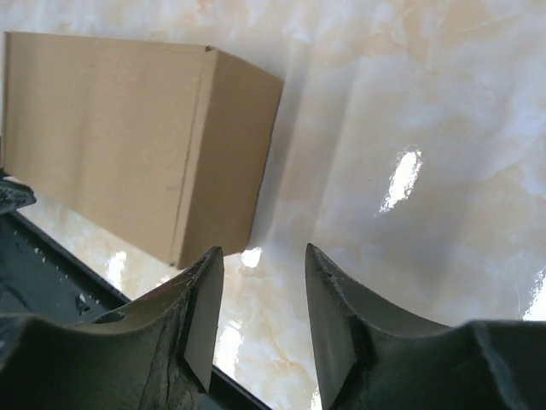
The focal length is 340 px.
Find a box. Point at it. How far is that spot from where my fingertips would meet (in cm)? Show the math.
Where the fingertips would meet: at (264, 253), depth: about 14.9 cm
Box: at (128, 137), depth: about 15.4 cm
Forward = object depth - fingertip depth = 15.4 - 14.9 = 0.5 cm
Right of the fingertips: about -6.3 cm
Down from the fingertips: about -5.3 cm
Total distance = sqrt(forward^2 + right^2 + down^2) = sqrt(0.5^2 + (-6.3)^2 + (-5.3)^2) = 8.2 cm
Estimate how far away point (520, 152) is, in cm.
12.1
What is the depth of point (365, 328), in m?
0.067
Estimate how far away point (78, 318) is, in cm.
28.2
